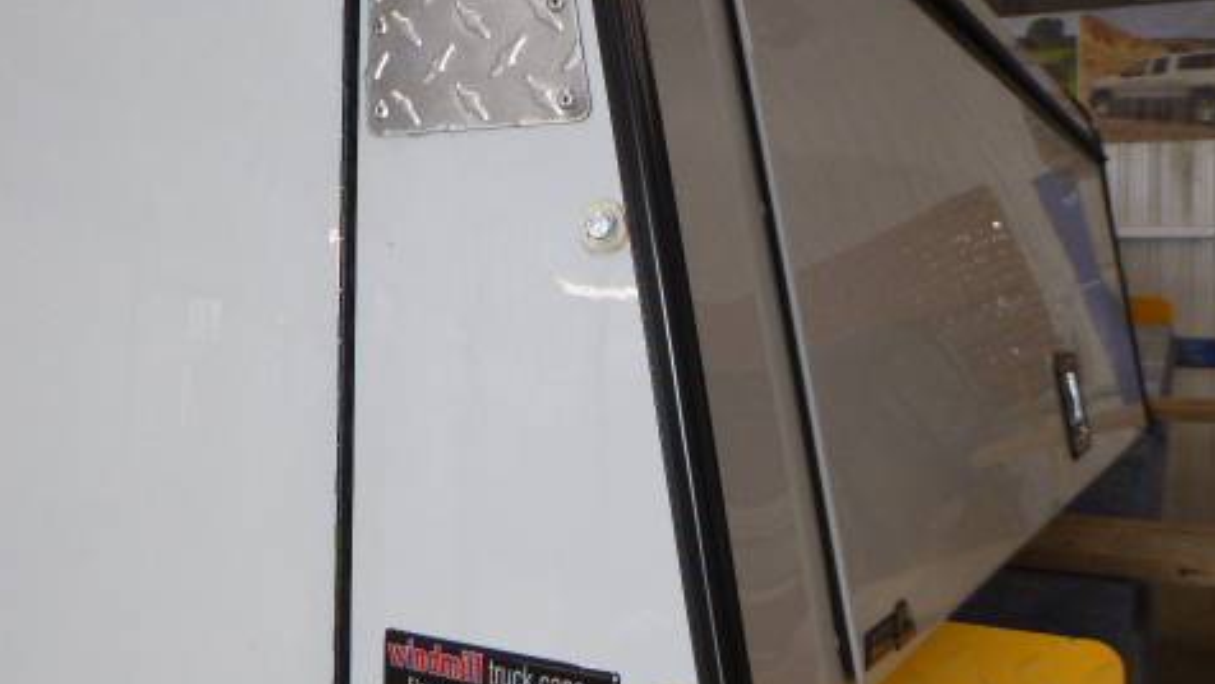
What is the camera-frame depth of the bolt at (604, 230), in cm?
51.7
